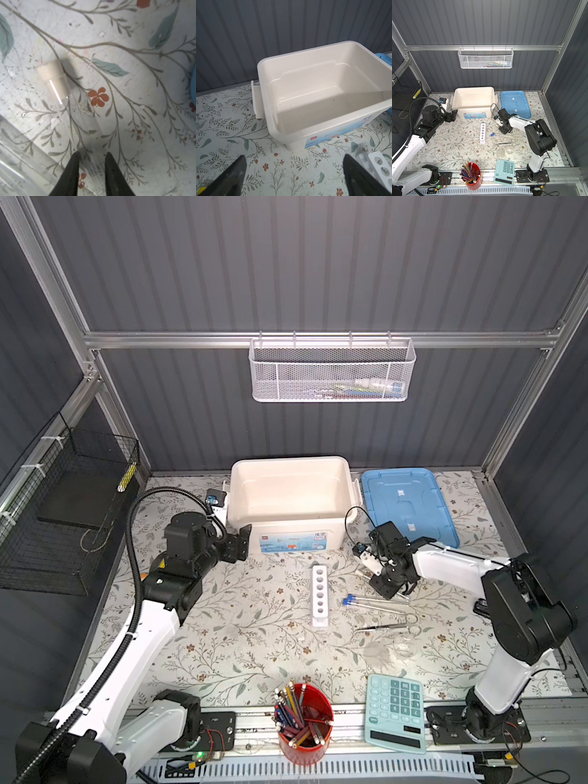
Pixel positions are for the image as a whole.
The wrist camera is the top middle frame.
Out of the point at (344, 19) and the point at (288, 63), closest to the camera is the point at (288, 63).
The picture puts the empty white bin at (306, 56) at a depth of 0.342 m.
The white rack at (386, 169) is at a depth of 0.256 m.
